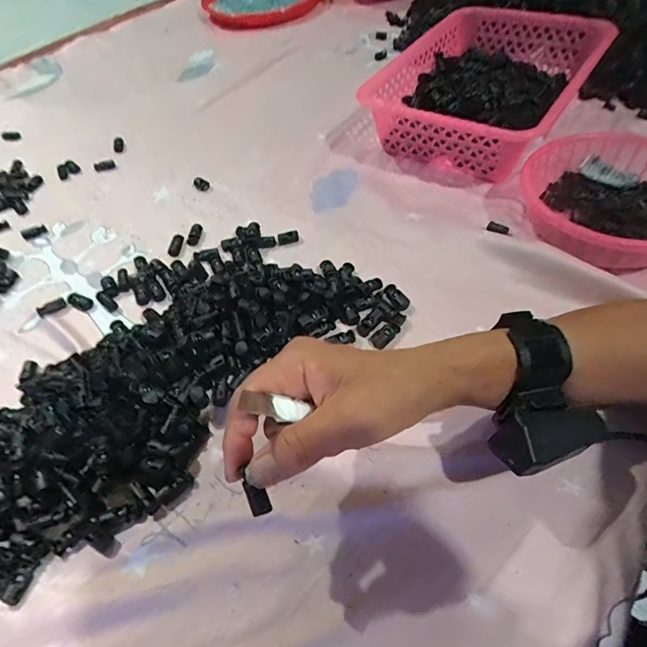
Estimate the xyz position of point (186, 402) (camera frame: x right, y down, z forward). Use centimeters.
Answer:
(-10.8, 6.2, 35.5)

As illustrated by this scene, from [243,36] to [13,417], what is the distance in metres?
0.792

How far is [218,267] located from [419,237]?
0.208m

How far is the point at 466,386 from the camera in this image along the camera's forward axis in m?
0.267

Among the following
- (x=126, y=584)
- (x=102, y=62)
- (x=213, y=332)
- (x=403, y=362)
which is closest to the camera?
(x=403, y=362)

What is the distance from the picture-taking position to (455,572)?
0.935ft

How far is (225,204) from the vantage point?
21.08 inches

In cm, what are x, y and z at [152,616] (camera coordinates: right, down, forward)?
(-10.7, 18.3, 28.1)

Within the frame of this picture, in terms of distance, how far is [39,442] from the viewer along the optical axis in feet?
1.099

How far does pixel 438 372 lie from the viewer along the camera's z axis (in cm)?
26.3

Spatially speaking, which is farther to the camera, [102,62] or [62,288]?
[102,62]

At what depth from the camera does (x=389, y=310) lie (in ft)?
1.339

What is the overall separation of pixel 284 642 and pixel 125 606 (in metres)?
0.105

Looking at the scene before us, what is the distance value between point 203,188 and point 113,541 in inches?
15.74

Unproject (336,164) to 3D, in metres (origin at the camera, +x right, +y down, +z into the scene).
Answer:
(0.016, -0.197, 0.555)

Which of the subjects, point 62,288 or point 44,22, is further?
point 44,22

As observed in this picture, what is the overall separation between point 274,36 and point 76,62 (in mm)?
351

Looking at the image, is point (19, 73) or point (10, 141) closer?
point (10, 141)

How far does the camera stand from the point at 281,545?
303 millimetres

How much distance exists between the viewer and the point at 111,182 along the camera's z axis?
23.05 inches

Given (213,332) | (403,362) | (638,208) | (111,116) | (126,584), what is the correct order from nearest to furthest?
(403,362) → (126,584) → (213,332) → (638,208) → (111,116)

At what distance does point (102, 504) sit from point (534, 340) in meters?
0.321

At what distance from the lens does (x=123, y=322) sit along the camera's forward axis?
1.411 ft
